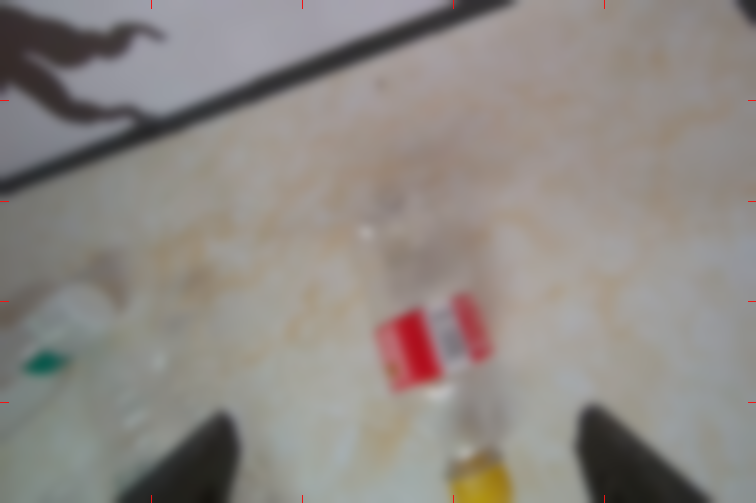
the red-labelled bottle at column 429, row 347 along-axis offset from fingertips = 7.1 cm
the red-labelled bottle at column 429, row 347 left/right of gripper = right
